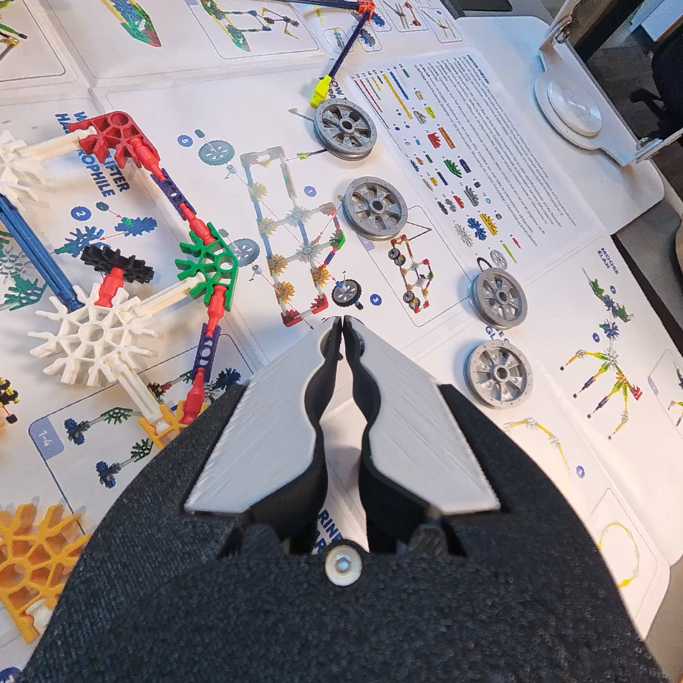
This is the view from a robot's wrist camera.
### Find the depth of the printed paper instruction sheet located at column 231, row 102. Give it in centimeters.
18.4 centimeters.

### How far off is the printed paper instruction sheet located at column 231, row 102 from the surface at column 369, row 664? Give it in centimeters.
23.2 centimeters.

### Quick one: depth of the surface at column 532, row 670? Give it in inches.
1.6 inches.

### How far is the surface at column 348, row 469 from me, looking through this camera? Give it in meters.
0.143 meters.

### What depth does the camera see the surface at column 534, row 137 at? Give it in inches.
10.8 inches.

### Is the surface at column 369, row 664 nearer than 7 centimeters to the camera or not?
Yes.

